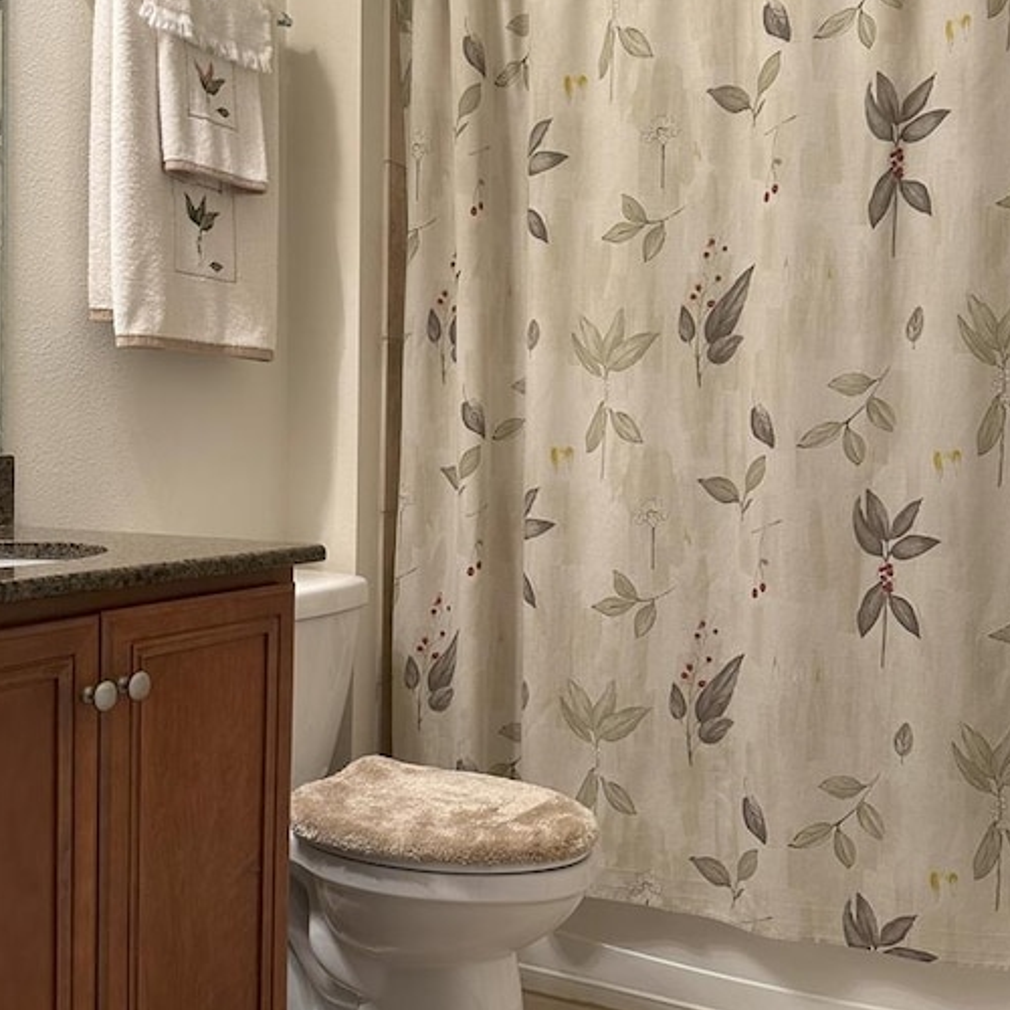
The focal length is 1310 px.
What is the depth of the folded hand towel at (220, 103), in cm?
198.6
